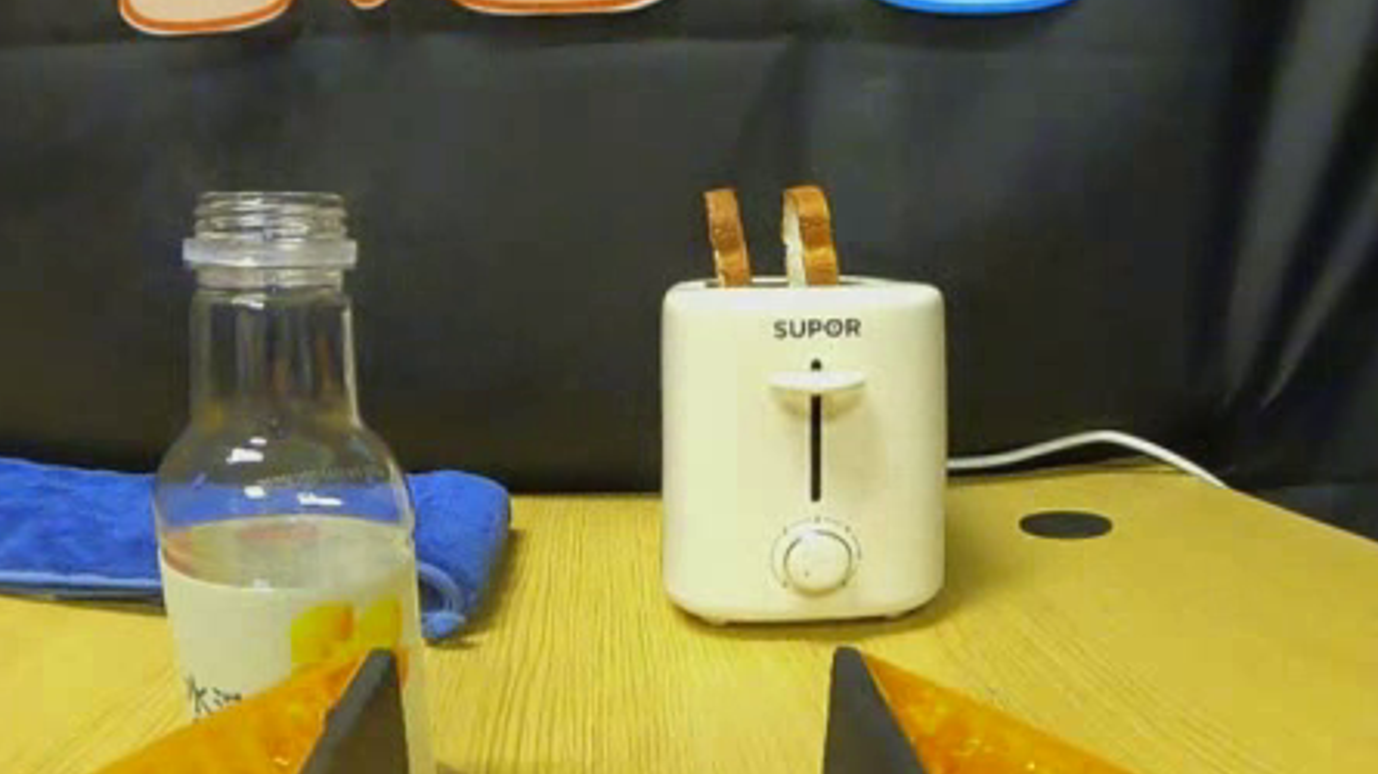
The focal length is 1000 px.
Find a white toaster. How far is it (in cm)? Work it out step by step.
Position in the image: (797, 360)
Endpoints: (661, 450), (942, 450)
Size in the image = 942 - 661 = 281 px
Physical size ≈ 10.7 cm
Distance from the camera = focal length × physical size / size in the image = 1000 × 10.7 / 281 = 38.1 cm
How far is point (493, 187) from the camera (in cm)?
59.2
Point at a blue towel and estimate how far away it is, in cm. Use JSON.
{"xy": [38, 530], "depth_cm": 40.8}
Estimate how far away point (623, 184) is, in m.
0.594
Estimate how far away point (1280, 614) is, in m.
0.324
